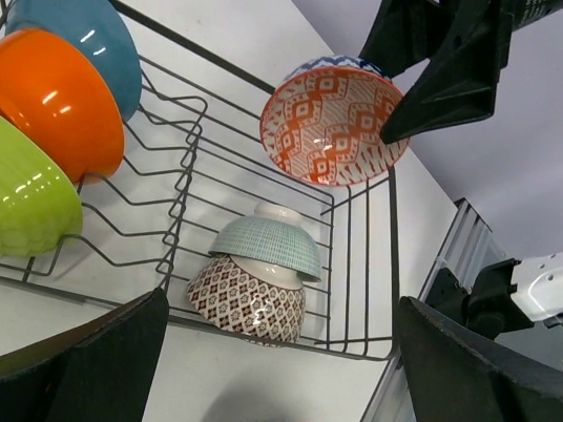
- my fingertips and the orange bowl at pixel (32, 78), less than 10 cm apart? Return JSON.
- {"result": false}
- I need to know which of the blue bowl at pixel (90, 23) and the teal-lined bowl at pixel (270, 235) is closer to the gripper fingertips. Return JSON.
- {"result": "teal-lined bowl"}
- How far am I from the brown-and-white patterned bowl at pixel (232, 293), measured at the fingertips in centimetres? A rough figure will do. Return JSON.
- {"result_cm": 19}
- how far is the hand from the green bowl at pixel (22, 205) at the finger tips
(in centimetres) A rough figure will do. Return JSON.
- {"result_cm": 20}
